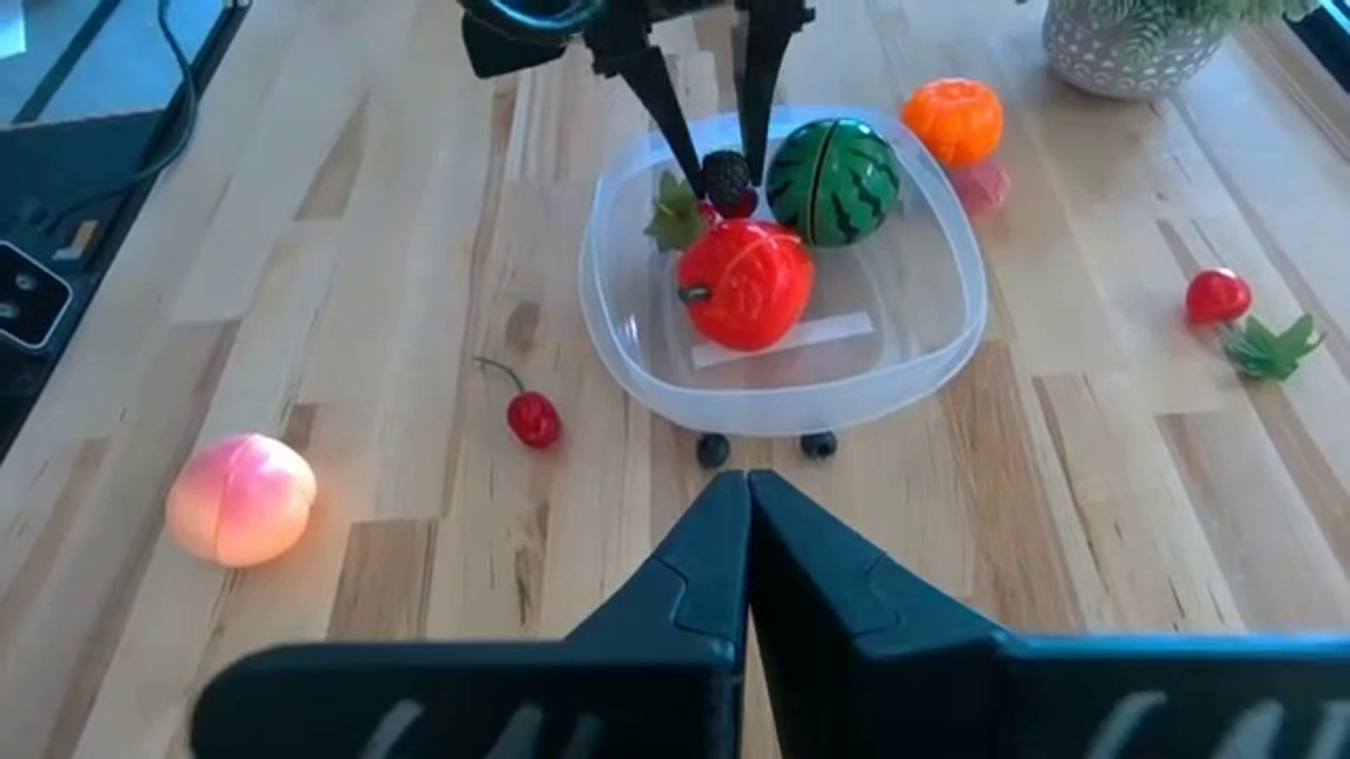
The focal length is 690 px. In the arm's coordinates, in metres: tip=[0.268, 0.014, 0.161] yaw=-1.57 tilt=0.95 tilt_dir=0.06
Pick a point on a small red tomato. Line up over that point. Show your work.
Small red tomato: at (1216, 294)
Where the gripper would land: (756, 691)
Offset right in the picture: about 0.222 m
Offset up in the picture: about 0.165 m
Picture right, in the arm's axes = (cos(yaw), sin(yaw)) = (cos(-1.57), sin(-1.57)) = (0.001, -1.000)
Picture up, in the arm's axes = (-sin(yaw), cos(yaw)) = (1.000, 0.001)
Move = offset right * picture right + offset up * picture up = 0.222 * (0.001, -1.000) + 0.165 * (1.000, 0.001) = (0.165, -0.222) m
Goal = tip + move = (0.268, 0.014) + (0.165, -0.222) = (0.433, -0.208) m
Distance to move = sqrt(0.165^2 + (-0.222)^2) = 0.277 m
Already lined up (within 0.02 m)? 0.277 >= 0.02, so no
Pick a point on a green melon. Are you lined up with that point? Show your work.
Green melon: at (832, 180)
Where the gripper would land: (756, 691)
Offset right in the picture: about 0.047 m
Offset up in the picture: about 0.214 m
Picture right, in the arm's axes = (cos(yaw), sin(yaw)) = (cos(-1.57), sin(-1.57)) = (0.001, -1.000)
Picture up, in the arm's axes = (-sin(yaw), cos(yaw)) = (1.000, 0.001)
Move = offset right * picture right + offset up * picture up = 0.047 * (0.001, -1.000) + 0.214 * (1.000, 0.001) = (0.214, -0.047) m
Goal = tip + move = (0.268, 0.014) + (0.214, -0.047) = (0.482, -0.033) m
Distance to move = sqrt(0.214^2 + (-0.047)^2) = 0.219 m
Lined up (within 0.02 m)? 0.219 >= 0.02, so no
